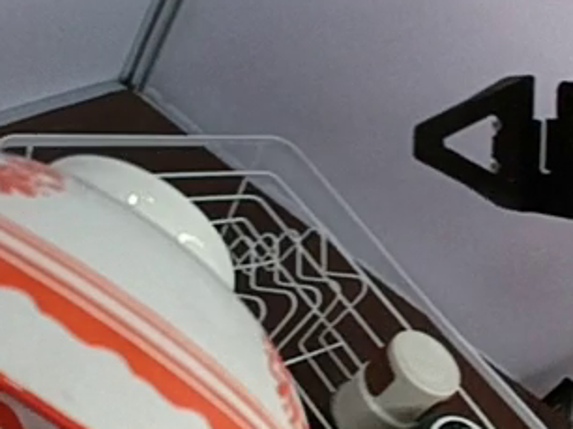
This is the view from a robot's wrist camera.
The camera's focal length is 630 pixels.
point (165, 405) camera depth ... 2 inches
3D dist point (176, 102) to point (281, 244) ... 12 inches
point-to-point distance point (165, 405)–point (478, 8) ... 26 inches
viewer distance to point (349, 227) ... 31 inches
